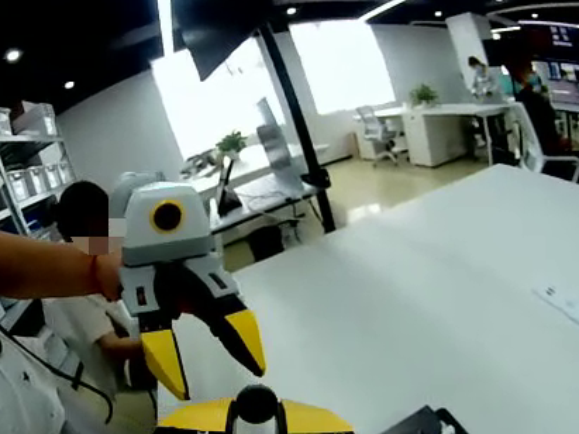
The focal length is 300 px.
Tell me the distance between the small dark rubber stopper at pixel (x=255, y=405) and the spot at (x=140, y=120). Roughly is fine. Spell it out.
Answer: Four thousand three hundred eleven millimetres.
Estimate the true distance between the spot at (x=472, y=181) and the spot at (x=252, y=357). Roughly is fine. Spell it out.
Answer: Eight hundred eighty-four millimetres.
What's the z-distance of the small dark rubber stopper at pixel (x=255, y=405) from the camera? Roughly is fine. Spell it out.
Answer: Ninety-six millimetres.
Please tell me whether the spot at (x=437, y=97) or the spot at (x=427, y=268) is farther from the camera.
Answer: The spot at (x=437, y=97).
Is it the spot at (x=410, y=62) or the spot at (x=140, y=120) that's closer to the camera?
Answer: The spot at (x=140, y=120).
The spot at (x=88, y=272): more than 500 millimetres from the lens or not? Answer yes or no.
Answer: No.
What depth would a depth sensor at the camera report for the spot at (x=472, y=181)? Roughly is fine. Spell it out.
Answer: Eight hundred seven millimetres.
